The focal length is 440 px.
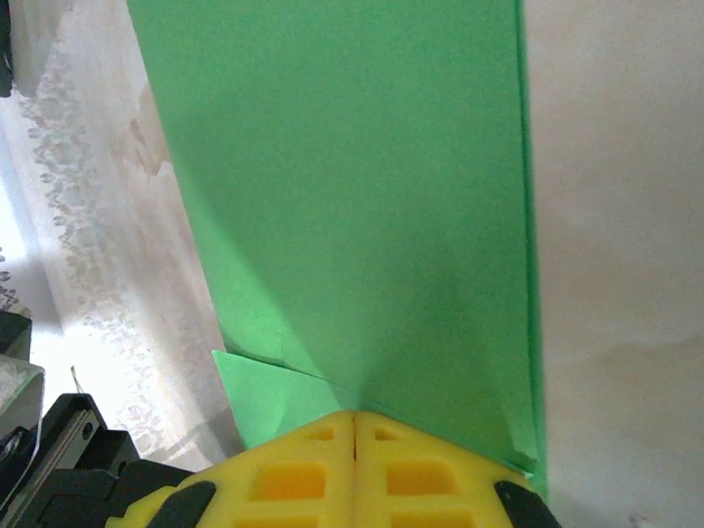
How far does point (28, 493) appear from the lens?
131 mm

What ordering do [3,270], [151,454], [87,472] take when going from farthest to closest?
[3,270] > [151,454] > [87,472]

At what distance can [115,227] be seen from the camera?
0.714 feet

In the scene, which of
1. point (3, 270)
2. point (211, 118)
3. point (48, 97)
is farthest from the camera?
point (3, 270)

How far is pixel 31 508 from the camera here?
12.3cm

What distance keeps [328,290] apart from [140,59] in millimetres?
102

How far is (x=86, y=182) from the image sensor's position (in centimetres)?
24.1

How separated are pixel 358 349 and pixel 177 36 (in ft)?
0.30

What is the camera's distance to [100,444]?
167 millimetres

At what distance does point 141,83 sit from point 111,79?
3.4 centimetres

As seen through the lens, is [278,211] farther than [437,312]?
Yes

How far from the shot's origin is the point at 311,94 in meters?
0.08

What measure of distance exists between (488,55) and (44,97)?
31.6 cm

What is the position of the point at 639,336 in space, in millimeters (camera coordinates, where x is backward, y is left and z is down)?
(-48, -32, 8)

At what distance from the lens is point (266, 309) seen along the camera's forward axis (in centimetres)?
11.5

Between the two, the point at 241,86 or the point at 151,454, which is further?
the point at 151,454

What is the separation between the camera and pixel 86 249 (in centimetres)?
29.7

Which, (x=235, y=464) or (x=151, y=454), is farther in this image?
(x=151, y=454)

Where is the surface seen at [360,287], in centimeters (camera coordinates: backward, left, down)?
(-8.3, -0.2, 0.4)

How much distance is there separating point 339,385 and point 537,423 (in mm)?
47

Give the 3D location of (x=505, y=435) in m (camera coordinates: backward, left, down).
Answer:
(-0.066, -0.023, 0.026)

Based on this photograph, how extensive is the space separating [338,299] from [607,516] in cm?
5.6

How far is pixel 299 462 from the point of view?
70 mm
